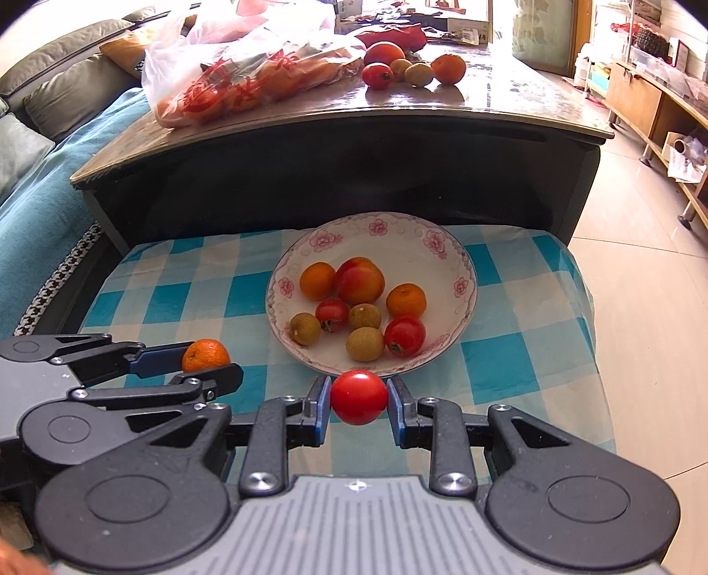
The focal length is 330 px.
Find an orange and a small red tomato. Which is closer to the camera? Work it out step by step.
Orange: pixel (406, 298), depth ≈ 26.4 cm
Small red tomato: pixel (404, 336), depth ≈ 23.9 cm
Compare the depths: 23.9 < 26.4
Closer: small red tomato
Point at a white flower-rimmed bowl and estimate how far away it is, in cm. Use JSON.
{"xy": [411, 250], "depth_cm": 32.2}
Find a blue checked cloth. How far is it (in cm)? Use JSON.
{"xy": [525, 352], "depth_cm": 24.8}
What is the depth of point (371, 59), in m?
0.28
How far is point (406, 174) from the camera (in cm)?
30.2
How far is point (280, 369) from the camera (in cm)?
27.8
